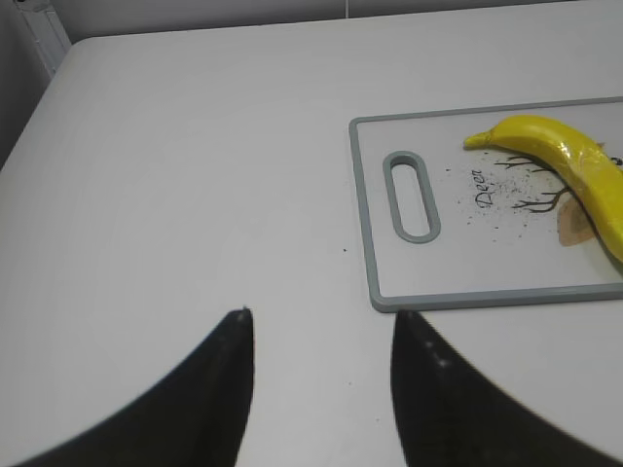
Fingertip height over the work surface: 22.0cm
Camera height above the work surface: 33.4cm
